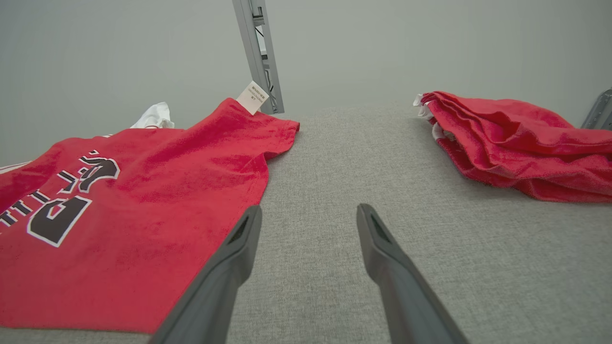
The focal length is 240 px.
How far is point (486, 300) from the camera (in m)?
0.122
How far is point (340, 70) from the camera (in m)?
0.624
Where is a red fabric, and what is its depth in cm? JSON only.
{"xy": [105, 282], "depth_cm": 15.2}
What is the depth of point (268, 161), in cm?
25.1
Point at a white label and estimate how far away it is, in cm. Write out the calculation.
Location: (251, 98)
Endpoints: (244, 107), (261, 88)
Size in pixels = sqrt((261 - 244)^2 + (107 - 88)^2) = 25 px
True size ≈ 3.0 cm
Distance from the camera = focal length * true size / size in pixels = 240 * 3.0 / 25 = 28.8 cm
